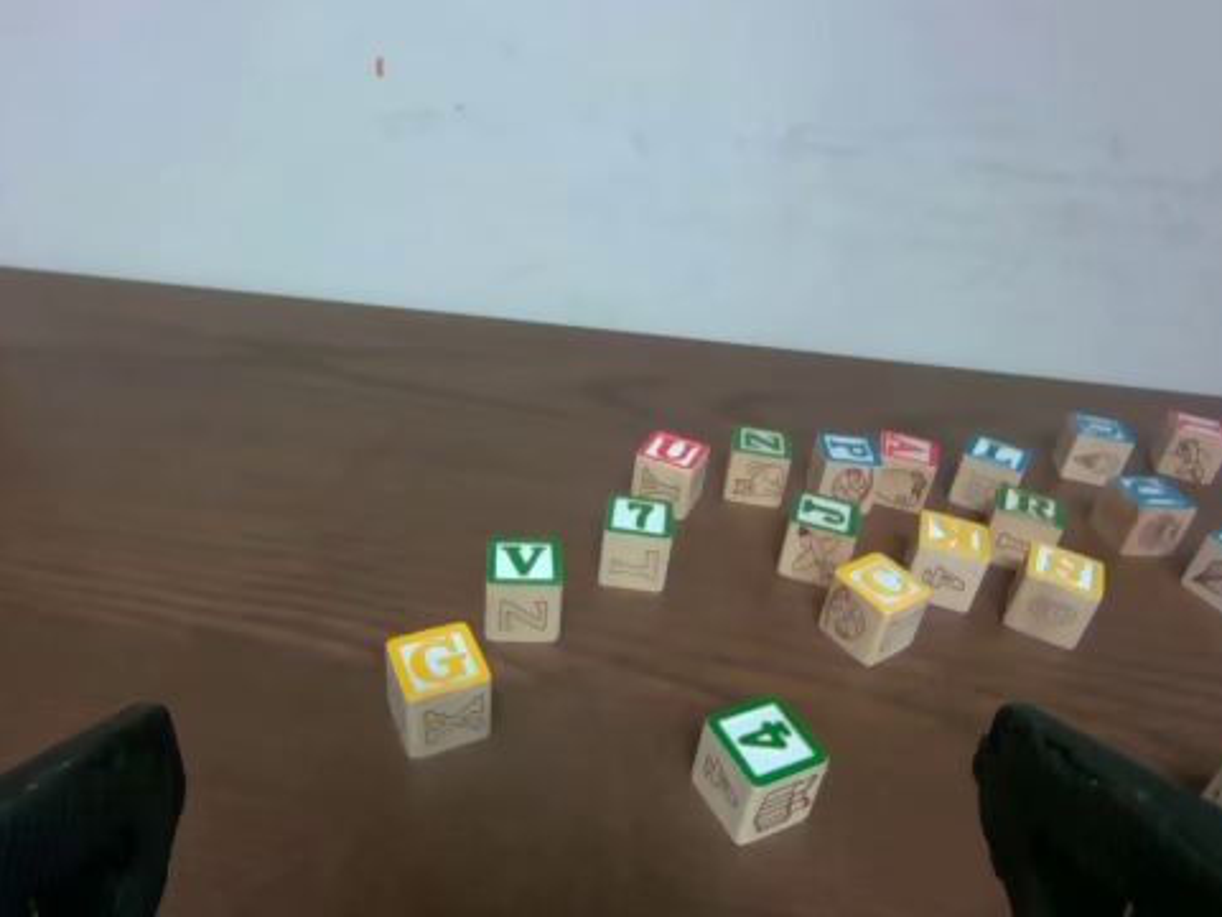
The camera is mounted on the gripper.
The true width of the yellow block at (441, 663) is 3.0 cm.
